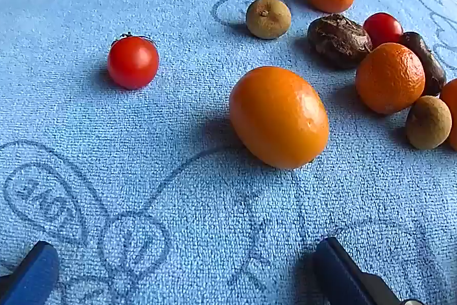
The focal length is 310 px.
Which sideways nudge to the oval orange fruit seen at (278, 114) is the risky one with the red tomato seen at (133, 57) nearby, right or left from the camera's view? Left
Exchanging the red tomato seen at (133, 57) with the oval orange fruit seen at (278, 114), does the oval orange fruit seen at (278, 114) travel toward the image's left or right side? Left
